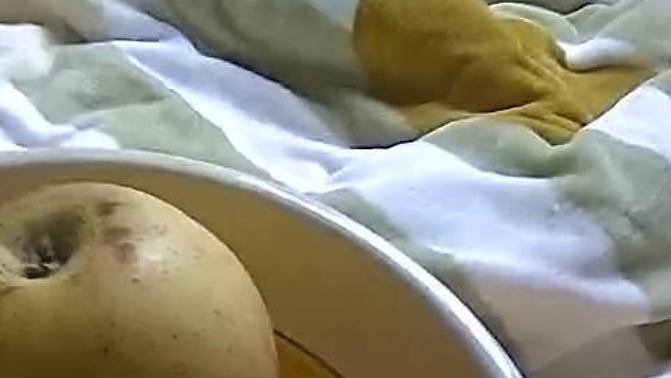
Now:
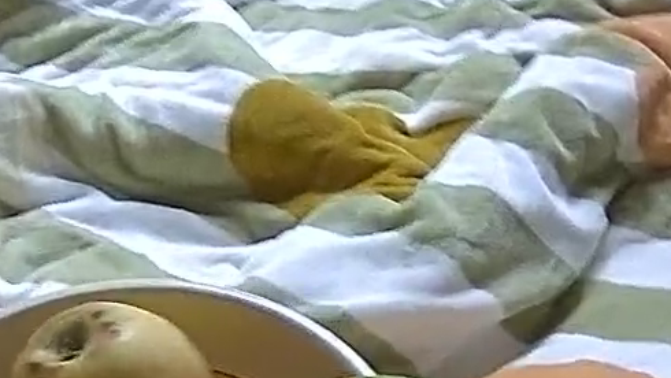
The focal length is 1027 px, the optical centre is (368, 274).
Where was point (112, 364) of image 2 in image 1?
[101, 308]
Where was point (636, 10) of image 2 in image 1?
out of view
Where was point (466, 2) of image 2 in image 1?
out of view
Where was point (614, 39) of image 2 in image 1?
out of view
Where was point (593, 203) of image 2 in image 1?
out of view
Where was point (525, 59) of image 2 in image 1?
out of view
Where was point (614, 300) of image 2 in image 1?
out of view
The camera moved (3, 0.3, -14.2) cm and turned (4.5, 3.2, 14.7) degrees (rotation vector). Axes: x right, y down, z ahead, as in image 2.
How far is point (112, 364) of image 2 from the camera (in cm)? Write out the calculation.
Match in image 1: (101, 308)
Lens distortion: small
Corrected for the turn = (101, 308) rotated by (-4.5, -3.2, -14.7) degrees = (65, 465)
Parallax in y = 465 - 364 = 101 px
Pixels from centre = 465 - 274 = 191 px
Depth = (focal length * move down - pixels from centre * move ahead) / parallax = (1027 * 0.3 - 191 * (-14.2)) / 101 = (308.1 - (-2712.2)) / 101 = 3020.3 / 101 = 29.9 cm
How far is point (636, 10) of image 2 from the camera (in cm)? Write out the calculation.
Match in image 1: out of view, so can't triangulate
Estimated depth ~ 89.9 cm
